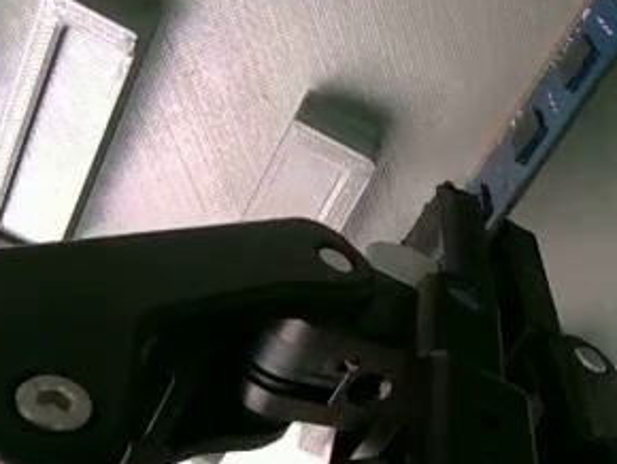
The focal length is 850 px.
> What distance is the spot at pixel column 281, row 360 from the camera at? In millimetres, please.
109 mm, roughly.
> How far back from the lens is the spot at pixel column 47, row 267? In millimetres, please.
It's about 93 mm away.
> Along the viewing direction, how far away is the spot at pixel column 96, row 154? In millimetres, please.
169 mm.
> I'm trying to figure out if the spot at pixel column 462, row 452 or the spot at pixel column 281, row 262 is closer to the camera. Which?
Should be the spot at pixel column 462, row 452.
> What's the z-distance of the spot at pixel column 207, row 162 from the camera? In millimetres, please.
Around 176 mm.
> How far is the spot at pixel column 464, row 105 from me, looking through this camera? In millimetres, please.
164 mm from the camera.
